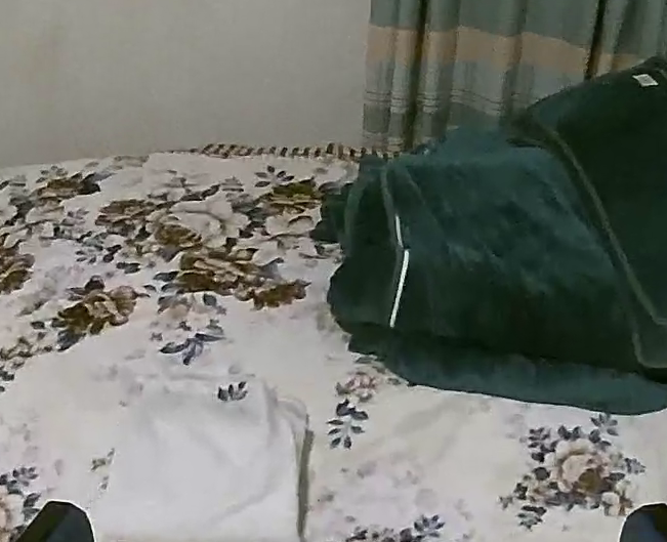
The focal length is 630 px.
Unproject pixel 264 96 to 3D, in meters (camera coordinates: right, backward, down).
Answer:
(-0.206, -1.857, -0.526)

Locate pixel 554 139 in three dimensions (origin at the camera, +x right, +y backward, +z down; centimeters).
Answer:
(46.6, -127.2, -28.5)

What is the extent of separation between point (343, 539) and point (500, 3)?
141.2 cm

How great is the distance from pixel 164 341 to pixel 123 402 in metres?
0.157

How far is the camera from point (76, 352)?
111.7 cm

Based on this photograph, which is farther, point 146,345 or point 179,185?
point 179,185

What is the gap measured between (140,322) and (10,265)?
40.3 centimetres

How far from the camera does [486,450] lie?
0.993 meters

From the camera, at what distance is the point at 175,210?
4.942 feet

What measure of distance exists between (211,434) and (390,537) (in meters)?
0.335

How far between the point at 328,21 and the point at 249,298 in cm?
92.1

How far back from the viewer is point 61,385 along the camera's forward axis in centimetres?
105.2

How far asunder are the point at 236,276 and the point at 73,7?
1107 mm

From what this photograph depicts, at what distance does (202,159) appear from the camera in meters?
1.730

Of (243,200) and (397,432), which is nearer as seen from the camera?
(397,432)

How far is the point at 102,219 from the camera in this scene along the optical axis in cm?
147.0

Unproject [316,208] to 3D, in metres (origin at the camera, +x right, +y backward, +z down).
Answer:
(-0.042, -1.538, -0.152)

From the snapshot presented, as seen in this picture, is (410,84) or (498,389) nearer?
(498,389)

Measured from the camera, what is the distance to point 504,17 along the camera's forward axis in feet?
5.265

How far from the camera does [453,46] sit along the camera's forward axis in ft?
5.622

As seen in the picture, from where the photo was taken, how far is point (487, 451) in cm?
98.9
